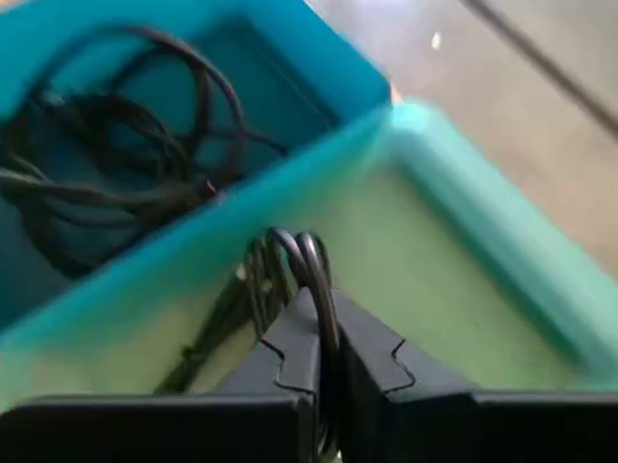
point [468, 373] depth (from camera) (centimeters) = 25.1
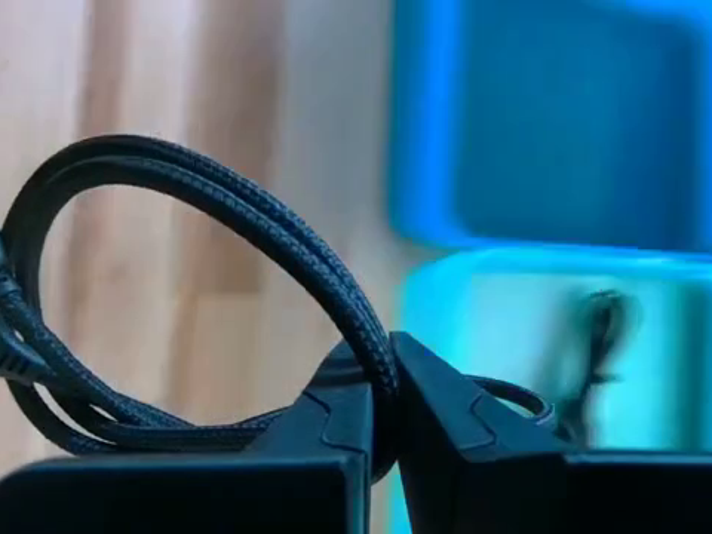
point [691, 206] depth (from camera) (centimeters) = 35.2
